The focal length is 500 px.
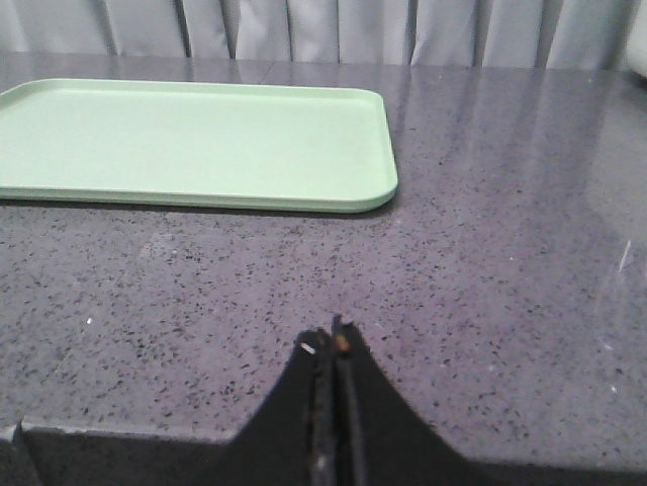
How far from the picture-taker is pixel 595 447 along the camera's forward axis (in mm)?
176

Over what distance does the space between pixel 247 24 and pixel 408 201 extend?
0.50 metres

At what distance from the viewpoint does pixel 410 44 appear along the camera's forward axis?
70.5 cm

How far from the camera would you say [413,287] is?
0.834 feet

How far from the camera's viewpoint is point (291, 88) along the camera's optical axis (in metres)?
0.54

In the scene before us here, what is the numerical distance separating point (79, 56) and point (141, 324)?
0.65 m

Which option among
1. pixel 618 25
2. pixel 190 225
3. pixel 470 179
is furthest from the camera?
pixel 618 25

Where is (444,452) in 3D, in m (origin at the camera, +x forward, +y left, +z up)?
(0.067, -0.017, -0.030)

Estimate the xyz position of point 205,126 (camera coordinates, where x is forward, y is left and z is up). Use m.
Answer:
(0.456, 0.105, 0.096)

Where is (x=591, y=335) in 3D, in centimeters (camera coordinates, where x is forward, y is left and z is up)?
(22.5, -12.2, -4.7)

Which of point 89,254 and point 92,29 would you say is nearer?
point 89,254

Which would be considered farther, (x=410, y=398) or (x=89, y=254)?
(x=89, y=254)

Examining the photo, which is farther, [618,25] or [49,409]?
[618,25]

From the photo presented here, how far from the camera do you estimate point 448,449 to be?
0.225ft

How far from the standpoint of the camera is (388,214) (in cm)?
32.2

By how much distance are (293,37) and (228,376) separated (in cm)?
62.1

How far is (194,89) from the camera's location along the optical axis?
54.0 centimetres

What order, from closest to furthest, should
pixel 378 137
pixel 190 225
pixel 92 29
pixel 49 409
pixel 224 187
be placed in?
1. pixel 49 409
2. pixel 190 225
3. pixel 224 187
4. pixel 378 137
5. pixel 92 29

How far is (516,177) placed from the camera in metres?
0.38

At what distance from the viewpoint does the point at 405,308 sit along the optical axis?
0.787 ft

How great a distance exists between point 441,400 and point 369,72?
0.56m

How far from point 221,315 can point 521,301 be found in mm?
145

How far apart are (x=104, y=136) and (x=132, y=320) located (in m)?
0.25
